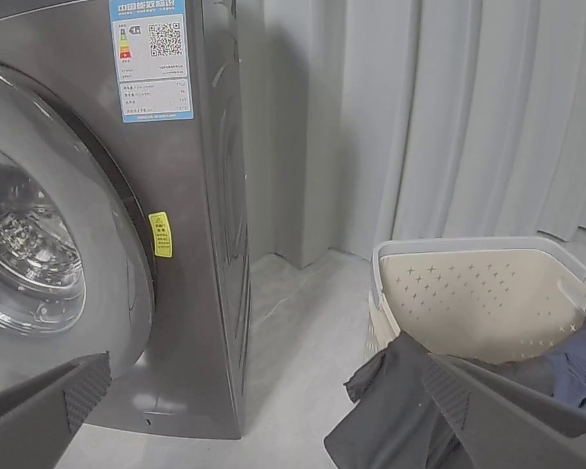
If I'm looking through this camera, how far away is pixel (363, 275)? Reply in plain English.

In camera coordinates, pixel (363, 275) has a depth of 1049 mm.

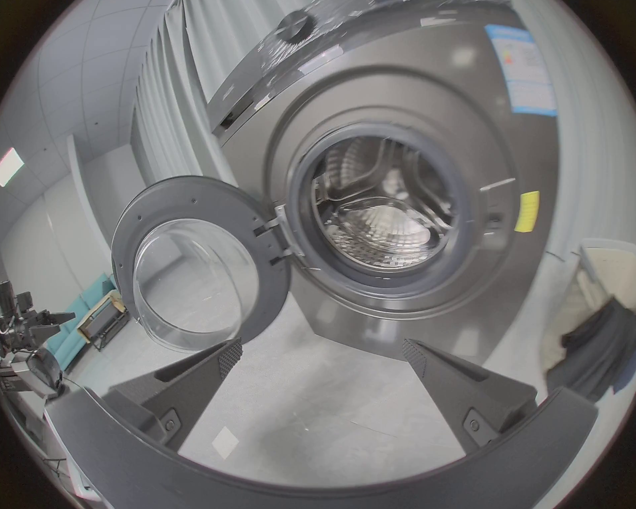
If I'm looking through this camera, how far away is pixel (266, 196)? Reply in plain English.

In camera coordinates, pixel (266, 196) has a depth of 364 mm.

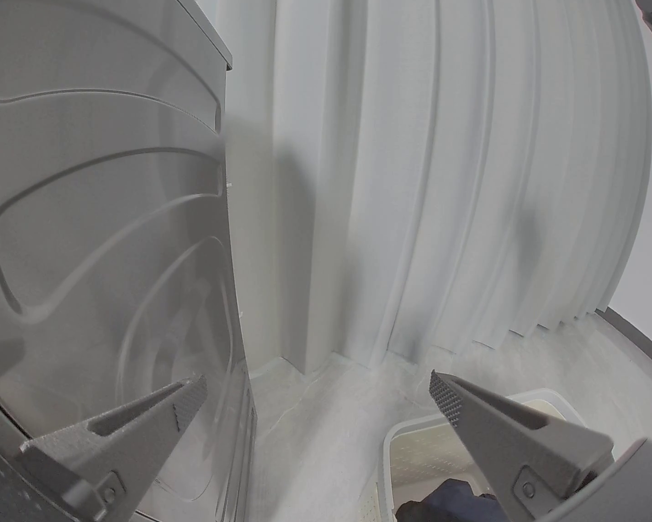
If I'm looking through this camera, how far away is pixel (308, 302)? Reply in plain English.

In camera coordinates, pixel (308, 302) has a depth of 618 mm.

